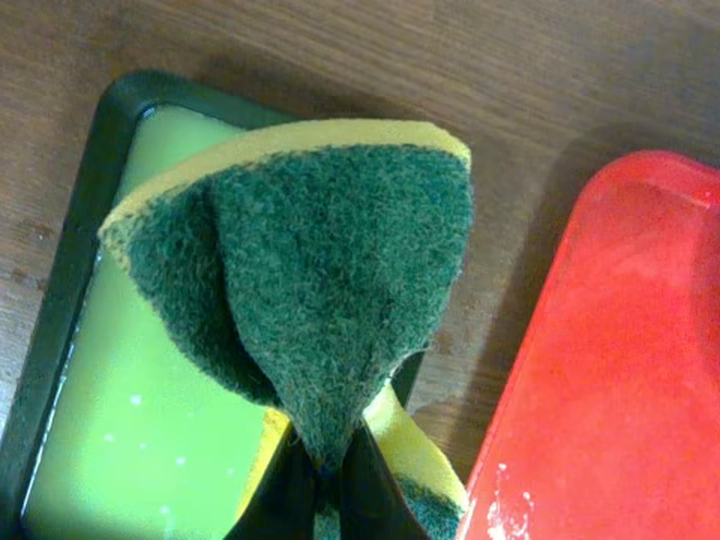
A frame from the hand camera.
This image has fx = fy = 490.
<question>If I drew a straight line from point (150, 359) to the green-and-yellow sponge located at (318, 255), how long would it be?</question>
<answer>~22.7 centimeters</answer>
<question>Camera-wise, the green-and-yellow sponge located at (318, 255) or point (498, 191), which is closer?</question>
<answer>the green-and-yellow sponge located at (318, 255)</answer>
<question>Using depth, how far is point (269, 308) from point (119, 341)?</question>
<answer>~22.5 centimeters</answer>
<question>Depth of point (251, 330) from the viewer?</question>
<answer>~7.9 centimeters</answer>
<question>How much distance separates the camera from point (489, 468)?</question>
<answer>~30.0 centimeters</answer>
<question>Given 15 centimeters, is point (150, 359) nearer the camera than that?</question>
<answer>nope</answer>
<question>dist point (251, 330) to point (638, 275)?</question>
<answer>~29.3 centimeters</answer>
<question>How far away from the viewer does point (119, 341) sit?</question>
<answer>~26.5 centimeters</answer>
